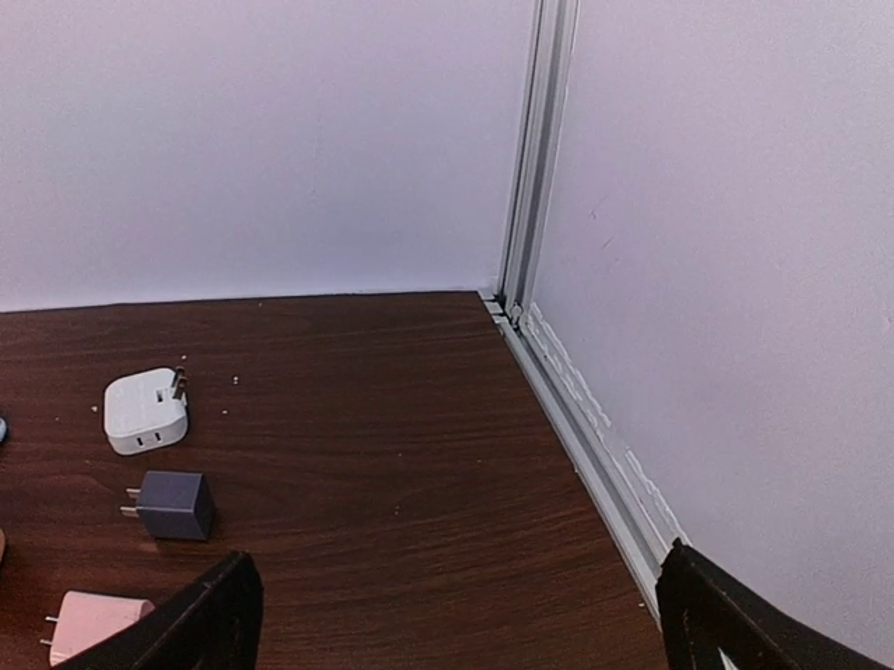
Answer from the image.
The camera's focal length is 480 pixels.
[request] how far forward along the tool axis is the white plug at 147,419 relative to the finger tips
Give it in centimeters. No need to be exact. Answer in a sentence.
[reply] The forward offset of the white plug at 147,419 from the gripper's fingertips along the gripper's axis is 15 centimeters.
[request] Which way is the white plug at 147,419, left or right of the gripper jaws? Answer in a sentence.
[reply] In the photo, the white plug at 147,419 is found to the left of the gripper.
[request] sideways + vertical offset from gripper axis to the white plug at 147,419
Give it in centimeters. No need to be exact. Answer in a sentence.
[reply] The alignment correction needed for the white plug at 147,419 in the end effector's frame is 19 centimeters left and 6 centimeters down.
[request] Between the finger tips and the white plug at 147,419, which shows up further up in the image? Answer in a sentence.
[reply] In the image, the white plug at 147,419 appears further up.
